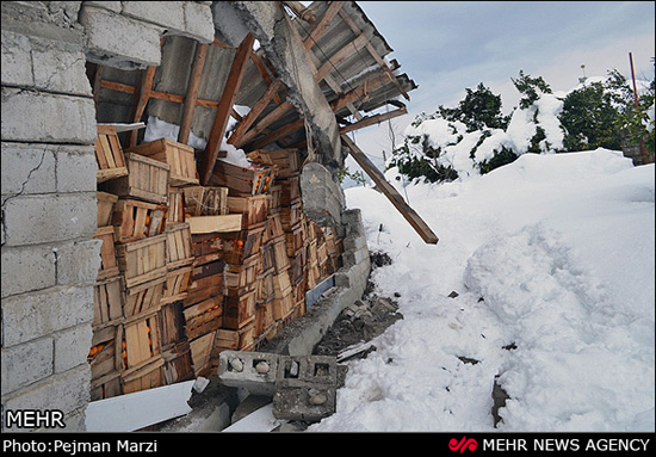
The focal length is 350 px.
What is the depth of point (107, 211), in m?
3.758
